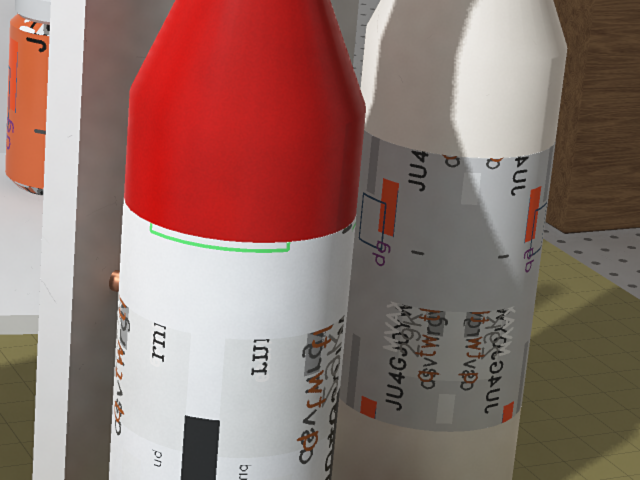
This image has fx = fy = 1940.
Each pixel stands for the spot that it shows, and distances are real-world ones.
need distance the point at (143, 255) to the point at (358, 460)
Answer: 7.1 in.
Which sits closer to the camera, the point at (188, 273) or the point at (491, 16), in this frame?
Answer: The point at (188, 273).
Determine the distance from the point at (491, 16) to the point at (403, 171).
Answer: 2.6 in.
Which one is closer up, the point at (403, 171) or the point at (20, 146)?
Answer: The point at (403, 171).
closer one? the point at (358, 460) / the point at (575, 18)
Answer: The point at (358, 460).
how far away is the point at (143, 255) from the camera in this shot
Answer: 24.2 in.
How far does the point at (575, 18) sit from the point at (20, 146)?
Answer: 89.0 in.
